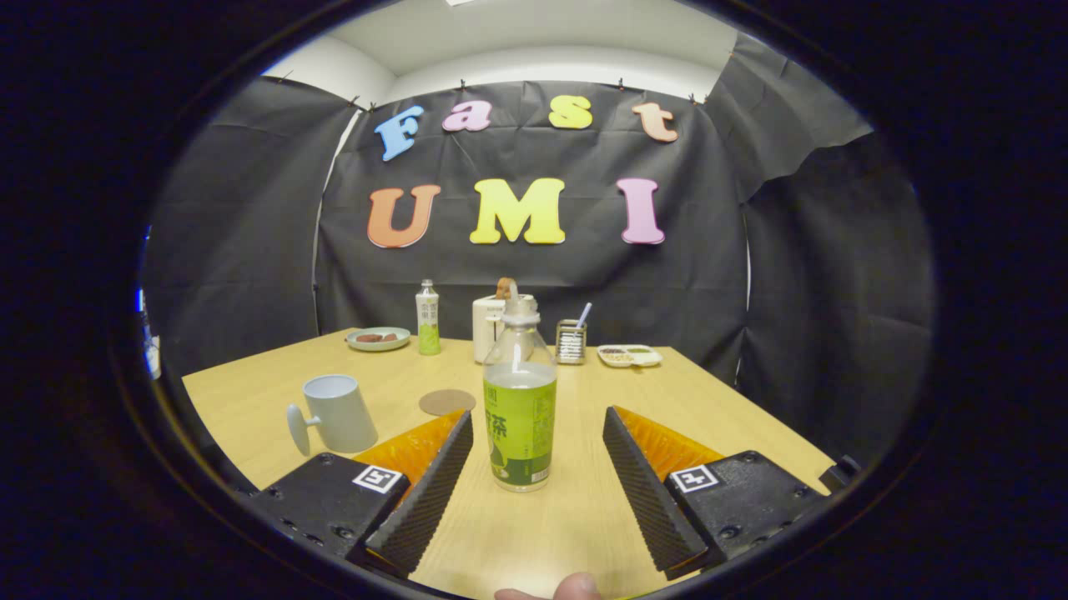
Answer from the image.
Prompt: Suppose the bottle at (517, 365) and the white cup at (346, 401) switched positions. On which side of the white cup would the bottle at (517, 365) then be, right or left?
Response: left

Prompt: From the camera's view, which side of the white cup should you push, right or left, to slide it toward the bottle at (517, 365)?
Response: left

